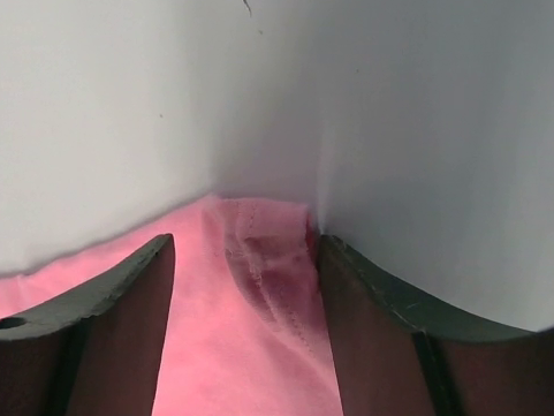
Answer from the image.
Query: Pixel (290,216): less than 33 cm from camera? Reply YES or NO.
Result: YES
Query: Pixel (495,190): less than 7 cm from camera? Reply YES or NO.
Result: NO
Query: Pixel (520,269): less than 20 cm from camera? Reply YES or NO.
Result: YES
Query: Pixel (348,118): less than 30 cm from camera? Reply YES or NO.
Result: YES
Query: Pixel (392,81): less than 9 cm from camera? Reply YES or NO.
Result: NO
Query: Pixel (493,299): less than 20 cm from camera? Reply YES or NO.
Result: YES
